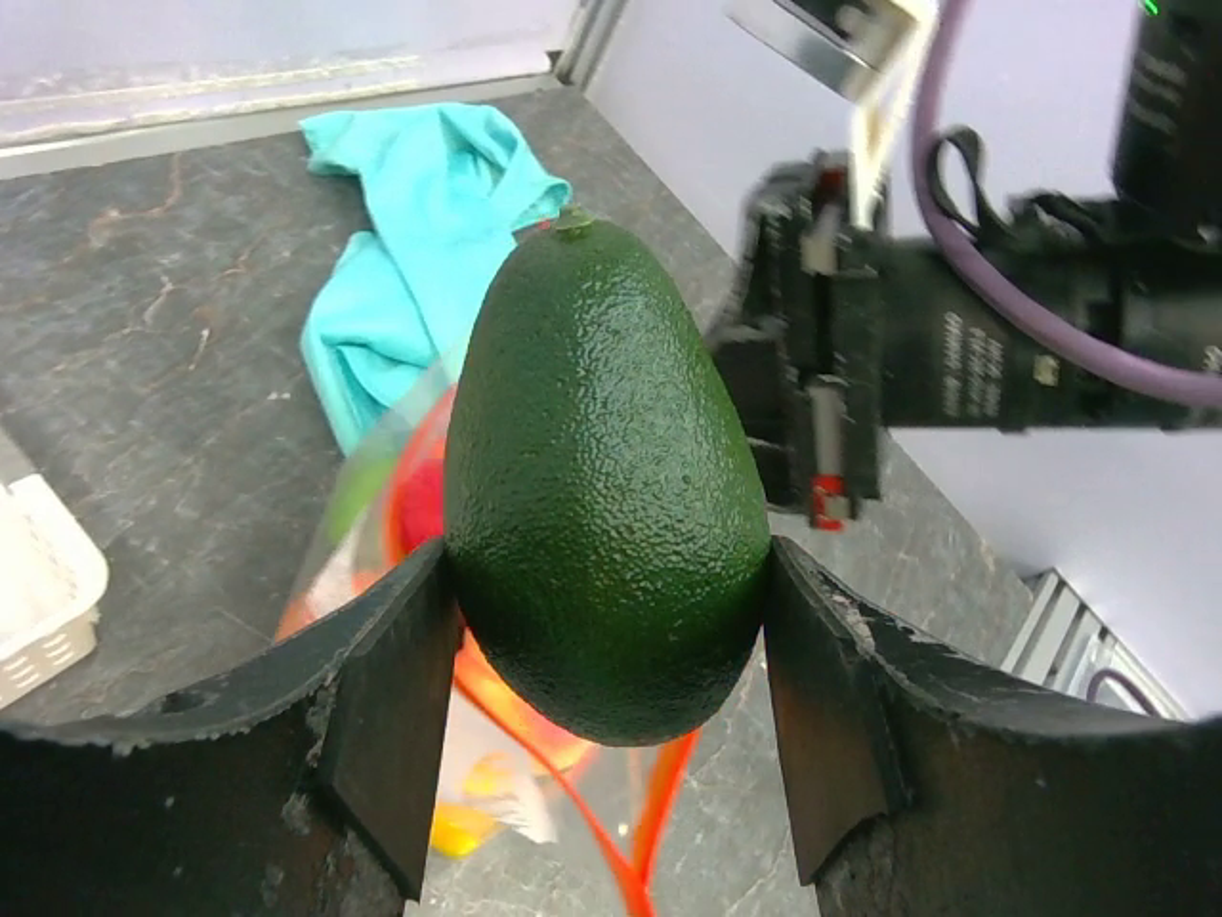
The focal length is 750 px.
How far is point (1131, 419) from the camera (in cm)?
19.3
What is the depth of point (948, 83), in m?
0.606
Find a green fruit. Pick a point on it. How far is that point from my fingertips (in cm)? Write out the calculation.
Where the fingertips would meet: at (610, 553), depth ≈ 14.9 cm
Green fruit: at (608, 543), depth ≈ 11.1 cm
Ahead = object depth − fingertip depth = 11.1 − 14.9 = -3.8 cm
Right of the fingertips ≈ 0.0 cm
Down from the fingertips ≈ -0.6 cm
Total distance = √(ahead² + right² + down²) = √((-3.8)² + 0.0² + (-0.6)²) = 3.8 cm
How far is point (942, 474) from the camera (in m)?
0.766
